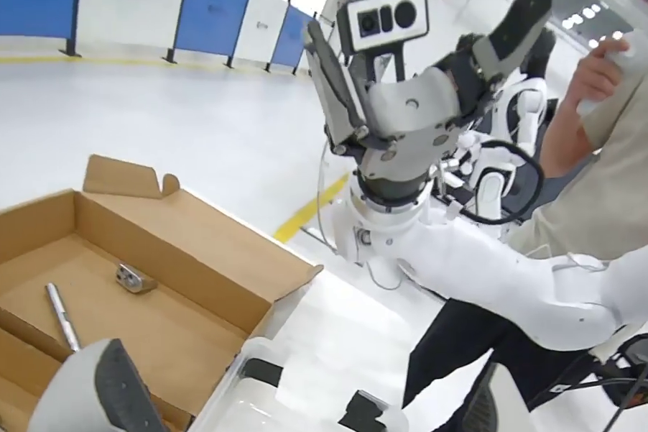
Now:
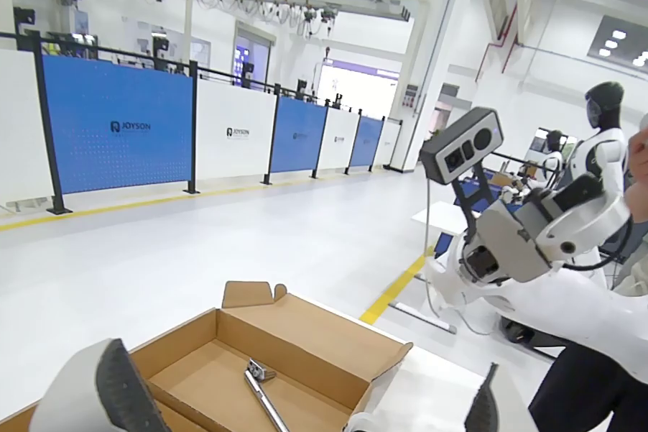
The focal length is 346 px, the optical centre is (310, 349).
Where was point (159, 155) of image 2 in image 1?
[29, 0]
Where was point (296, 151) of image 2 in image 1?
[210, 28]
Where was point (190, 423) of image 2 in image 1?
[18, 340]
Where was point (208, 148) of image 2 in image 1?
[97, 1]
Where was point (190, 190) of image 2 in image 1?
[68, 52]
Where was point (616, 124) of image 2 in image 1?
[542, 74]
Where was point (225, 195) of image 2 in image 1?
[115, 65]
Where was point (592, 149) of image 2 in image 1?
[515, 96]
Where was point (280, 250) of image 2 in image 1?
[182, 147]
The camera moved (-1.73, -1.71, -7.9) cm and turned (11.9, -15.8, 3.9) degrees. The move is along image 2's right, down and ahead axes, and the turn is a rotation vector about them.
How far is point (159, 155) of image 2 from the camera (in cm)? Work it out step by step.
Same point in image 1: (29, 0)
Lens distortion: too large to triangulate
Depth by eye ≈ 306.6 cm
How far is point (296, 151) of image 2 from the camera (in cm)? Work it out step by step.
Same point in image 1: (210, 28)
Lens distortion: too large to triangulate
Depth by eye ≈ 431.2 cm
